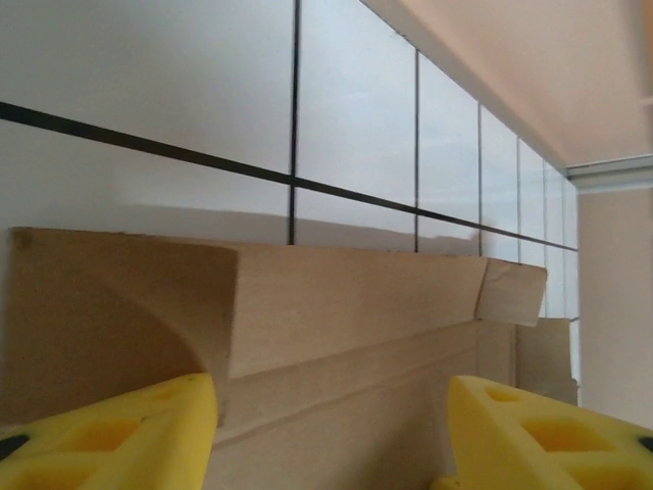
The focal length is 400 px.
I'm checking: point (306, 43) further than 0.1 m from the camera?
yes
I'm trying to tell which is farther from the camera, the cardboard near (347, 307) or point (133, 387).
cardboard near (347, 307)
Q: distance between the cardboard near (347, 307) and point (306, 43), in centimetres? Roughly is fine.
11
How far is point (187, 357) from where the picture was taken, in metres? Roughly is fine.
0.11
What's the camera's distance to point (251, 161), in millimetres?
146
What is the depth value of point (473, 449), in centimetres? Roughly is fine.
8
